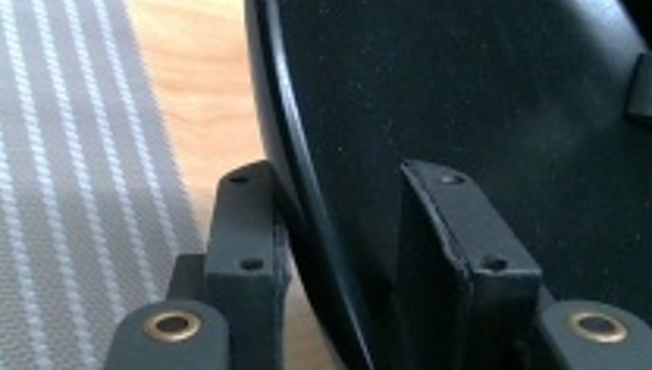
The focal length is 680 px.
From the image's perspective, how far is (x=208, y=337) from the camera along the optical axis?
0.225 feet

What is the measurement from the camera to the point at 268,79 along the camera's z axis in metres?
0.097

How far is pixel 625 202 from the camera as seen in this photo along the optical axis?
22.0 centimetres

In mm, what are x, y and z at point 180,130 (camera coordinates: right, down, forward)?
(-56, -21, 256)

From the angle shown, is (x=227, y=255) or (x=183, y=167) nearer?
(x=227, y=255)

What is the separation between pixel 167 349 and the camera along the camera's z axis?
0.217 ft

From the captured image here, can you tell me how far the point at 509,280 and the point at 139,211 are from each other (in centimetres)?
17.0

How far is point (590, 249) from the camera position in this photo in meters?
0.202

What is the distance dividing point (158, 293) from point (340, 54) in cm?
10.0

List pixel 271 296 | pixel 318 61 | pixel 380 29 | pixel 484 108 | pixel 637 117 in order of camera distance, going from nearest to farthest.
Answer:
pixel 271 296 → pixel 318 61 → pixel 380 29 → pixel 484 108 → pixel 637 117

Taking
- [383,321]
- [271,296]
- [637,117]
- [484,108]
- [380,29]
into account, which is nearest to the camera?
[271,296]

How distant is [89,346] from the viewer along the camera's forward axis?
189 mm

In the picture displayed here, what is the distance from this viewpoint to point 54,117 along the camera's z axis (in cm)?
22.3

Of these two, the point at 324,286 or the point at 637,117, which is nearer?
the point at 324,286

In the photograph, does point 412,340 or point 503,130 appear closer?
point 412,340

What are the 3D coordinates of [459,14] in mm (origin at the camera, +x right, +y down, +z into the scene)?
(40, -52, 209)

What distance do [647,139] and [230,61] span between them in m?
0.167

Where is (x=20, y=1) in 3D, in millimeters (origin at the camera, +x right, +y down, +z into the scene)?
(-111, -67, 239)

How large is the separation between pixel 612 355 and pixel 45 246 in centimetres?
17.0

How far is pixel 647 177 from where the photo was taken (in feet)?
0.751

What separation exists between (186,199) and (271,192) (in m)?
0.149

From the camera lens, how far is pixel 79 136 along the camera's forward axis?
0.739 ft

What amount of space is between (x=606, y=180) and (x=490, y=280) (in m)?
0.160
